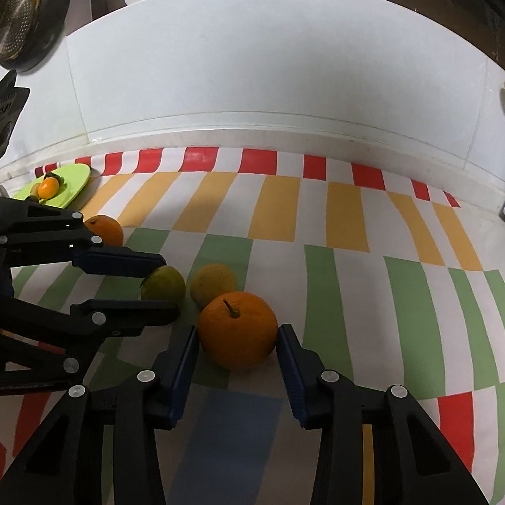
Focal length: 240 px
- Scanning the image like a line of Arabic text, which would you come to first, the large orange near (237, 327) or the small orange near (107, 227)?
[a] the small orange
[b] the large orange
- [b]
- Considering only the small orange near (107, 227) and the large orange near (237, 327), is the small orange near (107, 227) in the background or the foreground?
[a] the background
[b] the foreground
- [a]
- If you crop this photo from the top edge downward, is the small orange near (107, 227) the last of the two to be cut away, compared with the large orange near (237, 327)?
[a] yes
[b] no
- [b]
